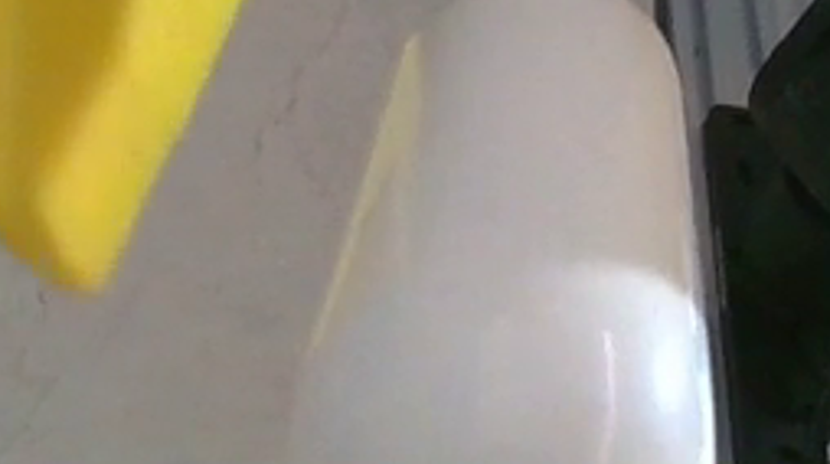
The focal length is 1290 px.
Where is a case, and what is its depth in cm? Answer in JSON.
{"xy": [504, 400], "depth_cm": 5.5}
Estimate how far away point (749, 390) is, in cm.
50.8
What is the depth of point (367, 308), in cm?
6.1
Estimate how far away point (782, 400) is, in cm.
50.7
